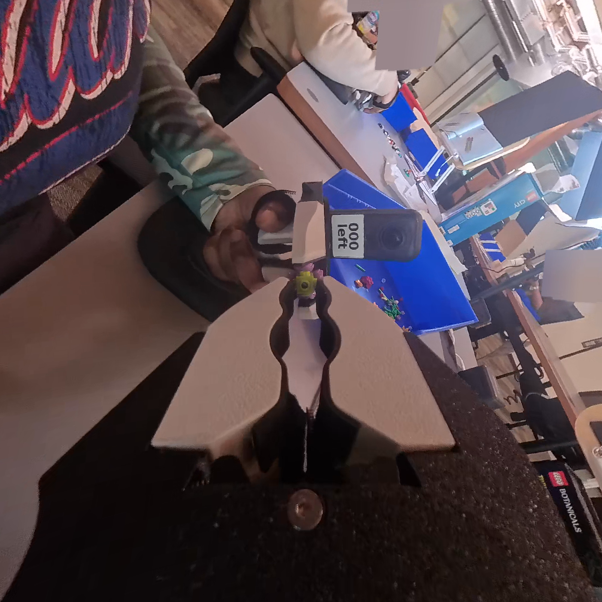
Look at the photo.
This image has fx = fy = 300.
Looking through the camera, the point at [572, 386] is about 186 cm away.
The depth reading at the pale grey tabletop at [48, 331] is 18 cm.
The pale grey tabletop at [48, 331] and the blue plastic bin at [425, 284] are 54 cm apart.
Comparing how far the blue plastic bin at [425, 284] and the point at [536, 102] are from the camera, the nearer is the blue plastic bin at [425, 284].
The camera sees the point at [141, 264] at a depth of 23 cm.
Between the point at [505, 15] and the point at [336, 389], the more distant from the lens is the point at [505, 15].
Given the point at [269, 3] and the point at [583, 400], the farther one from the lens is the point at [583, 400].
